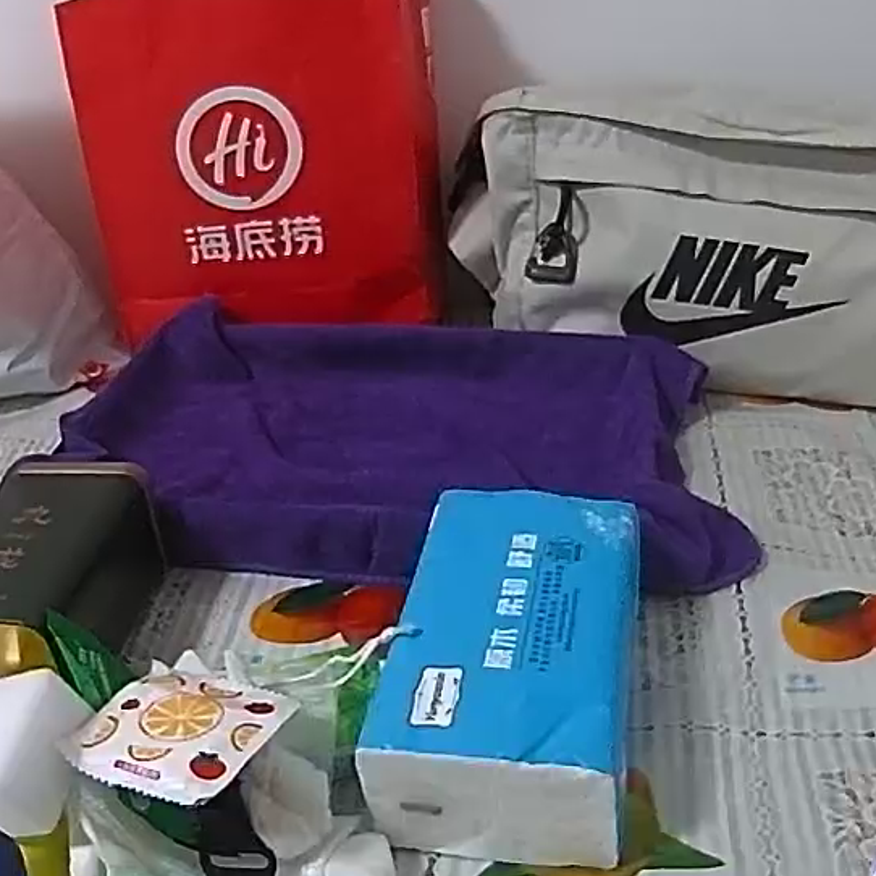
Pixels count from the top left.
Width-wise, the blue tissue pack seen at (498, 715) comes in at 8.7 centimeters.
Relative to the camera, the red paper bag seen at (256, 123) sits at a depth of 58.6 centimeters.
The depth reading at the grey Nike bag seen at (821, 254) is 56.2 centimeters.
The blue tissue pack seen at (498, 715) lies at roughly 33.0 centimeters from the camera.
